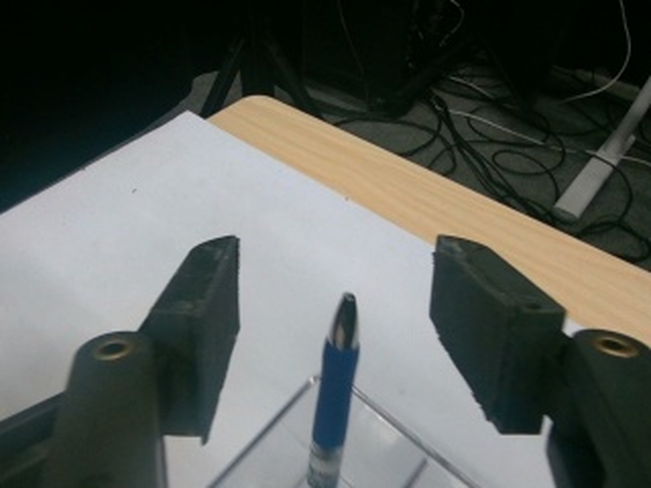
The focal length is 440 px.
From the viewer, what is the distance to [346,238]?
0.33 m

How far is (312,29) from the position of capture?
1403mm

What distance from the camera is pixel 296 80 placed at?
1.34 metres

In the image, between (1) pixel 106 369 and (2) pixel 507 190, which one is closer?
(1) pixel 106 369

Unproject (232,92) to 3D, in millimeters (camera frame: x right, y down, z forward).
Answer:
(-361, -589, 1697)

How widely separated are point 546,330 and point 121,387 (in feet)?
0.21

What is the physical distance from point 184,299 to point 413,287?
0.24m

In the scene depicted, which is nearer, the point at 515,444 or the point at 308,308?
the point at 515,444

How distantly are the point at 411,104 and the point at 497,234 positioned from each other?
1306 millimetres

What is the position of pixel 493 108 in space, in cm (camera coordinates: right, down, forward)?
(58.9, -47.8, 159.3)

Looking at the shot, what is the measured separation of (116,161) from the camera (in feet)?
1.26

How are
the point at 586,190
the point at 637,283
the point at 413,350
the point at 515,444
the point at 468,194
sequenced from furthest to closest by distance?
1. the point at 586,190
2. the point at 468,194
3. the point at 637,283
4. the point at 413,350
5. the point at 515,444

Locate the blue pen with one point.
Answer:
[334, 391]

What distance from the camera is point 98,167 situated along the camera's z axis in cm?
37.6

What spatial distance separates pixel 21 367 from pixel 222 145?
0.784 ft

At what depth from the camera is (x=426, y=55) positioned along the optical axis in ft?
5.20

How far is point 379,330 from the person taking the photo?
0.914ft

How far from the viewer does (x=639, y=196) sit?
1311 millimetres
